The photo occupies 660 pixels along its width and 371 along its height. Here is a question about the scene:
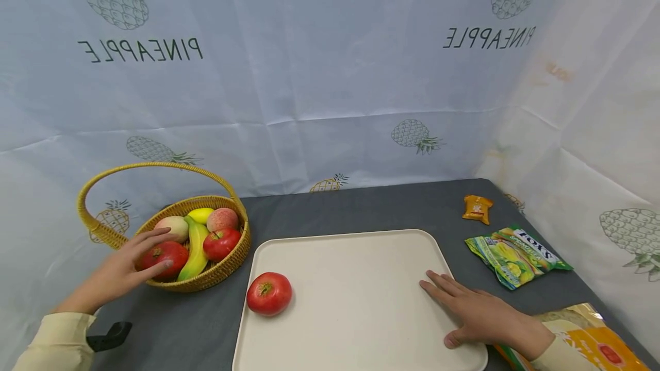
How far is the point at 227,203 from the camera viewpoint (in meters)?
0.624

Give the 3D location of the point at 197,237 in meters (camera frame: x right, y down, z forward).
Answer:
(-0.313, 0.136, 0.557)

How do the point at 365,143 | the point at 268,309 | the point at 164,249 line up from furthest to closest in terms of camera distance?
the point at 365,143
the point at 164,249
the point at 268,309

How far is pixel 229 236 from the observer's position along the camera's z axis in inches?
20.57

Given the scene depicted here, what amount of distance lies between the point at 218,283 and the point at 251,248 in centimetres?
10.5

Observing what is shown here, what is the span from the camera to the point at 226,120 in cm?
51.1

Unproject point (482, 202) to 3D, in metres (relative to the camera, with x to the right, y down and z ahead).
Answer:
(0.415, 0.052, 0.647)

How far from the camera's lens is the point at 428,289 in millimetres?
471

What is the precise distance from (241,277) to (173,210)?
268 mm

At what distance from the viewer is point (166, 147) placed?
55.4cm

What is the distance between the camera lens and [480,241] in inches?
21.75

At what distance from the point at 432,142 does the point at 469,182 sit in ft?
0.798

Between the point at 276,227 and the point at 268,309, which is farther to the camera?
the point at 276,227

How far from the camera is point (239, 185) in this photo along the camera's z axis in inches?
26.34

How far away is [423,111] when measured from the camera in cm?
55.0

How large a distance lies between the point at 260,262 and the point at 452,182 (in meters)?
0.630

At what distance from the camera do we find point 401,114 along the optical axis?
557 millimetres

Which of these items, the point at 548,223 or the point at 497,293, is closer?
the point at 497,293

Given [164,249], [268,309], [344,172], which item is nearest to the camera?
[268,309]

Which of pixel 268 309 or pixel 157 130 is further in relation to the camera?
pixel 157 130

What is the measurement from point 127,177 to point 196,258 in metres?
0.330

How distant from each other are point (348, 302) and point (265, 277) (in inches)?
6.71

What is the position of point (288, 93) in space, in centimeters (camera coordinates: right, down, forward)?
(-8.5, -20.7, 48.3)
